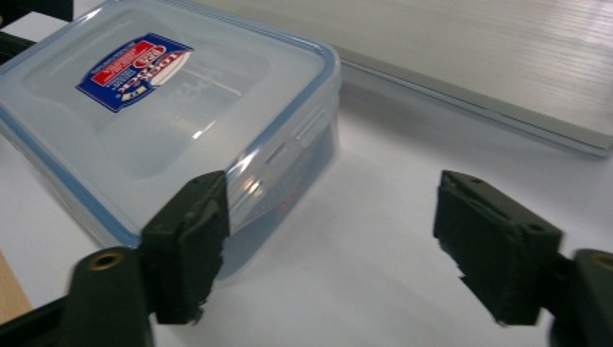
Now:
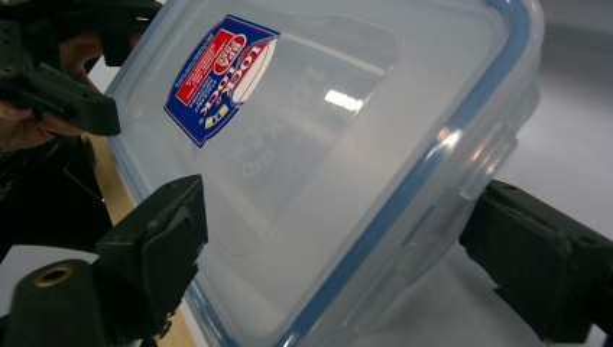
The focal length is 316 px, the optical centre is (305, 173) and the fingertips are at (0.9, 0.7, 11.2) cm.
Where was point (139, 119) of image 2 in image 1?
[38, 93]
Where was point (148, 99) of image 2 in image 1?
[55, 80]
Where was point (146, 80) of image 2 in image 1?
[54, 66]
